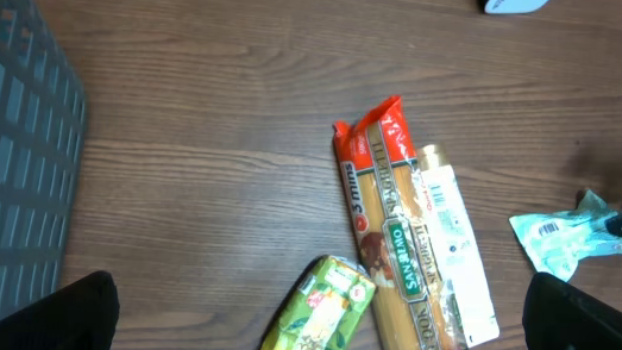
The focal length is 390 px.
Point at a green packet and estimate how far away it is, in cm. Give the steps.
Position in the image: (306, 341)
Edge pixels: (286, 307), (349, 339)
Span in the image = sqrt((349 - 286)**2 + (339 - 307)**2) = 71 px
Real span ~ 6.5 cm
Distance = focal length * real span / span in the image = 390 * 6.5 / 71 = 35.7 cm
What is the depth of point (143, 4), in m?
0.433
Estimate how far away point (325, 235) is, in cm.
40.7
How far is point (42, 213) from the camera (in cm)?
28.1
